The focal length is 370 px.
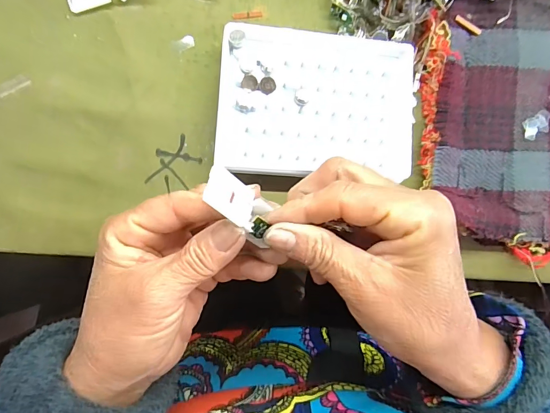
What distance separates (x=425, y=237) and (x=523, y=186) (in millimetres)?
158

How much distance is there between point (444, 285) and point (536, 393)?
3.08 inches

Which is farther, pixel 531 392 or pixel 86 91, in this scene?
pixel 86 91

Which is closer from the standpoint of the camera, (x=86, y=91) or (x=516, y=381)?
(x=516, y=381)

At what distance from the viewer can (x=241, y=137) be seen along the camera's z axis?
24.5 centimetres

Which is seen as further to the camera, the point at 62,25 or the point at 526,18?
the point at 526,18

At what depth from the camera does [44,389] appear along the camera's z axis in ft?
0.593

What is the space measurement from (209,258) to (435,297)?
0.107 m

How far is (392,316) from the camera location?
0.170 metres

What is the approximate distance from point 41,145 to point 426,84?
0.898 ft

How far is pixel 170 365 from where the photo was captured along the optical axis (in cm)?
21.8

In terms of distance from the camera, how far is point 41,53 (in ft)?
0.816

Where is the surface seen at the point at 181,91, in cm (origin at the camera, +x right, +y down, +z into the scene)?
(-6.5, -8.0, 25.9)

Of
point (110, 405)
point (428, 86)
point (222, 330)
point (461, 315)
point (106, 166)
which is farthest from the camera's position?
point (222, 330)

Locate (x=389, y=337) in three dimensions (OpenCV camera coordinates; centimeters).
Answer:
(5.4, 6.1, 17.6)

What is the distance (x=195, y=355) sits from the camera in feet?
1.177

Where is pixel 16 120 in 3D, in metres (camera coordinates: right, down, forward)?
(-0.170, -0.056, 0.245)

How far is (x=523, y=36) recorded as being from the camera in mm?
276

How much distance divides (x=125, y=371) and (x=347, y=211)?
0.441ft

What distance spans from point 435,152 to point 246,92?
139 mm

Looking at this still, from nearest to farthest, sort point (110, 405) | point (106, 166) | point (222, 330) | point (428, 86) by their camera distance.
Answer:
point (110, 405), point (106, 166), point (428, 86), point (222, 330)

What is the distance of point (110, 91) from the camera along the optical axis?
0.251m

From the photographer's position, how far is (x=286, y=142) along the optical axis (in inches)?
9.84
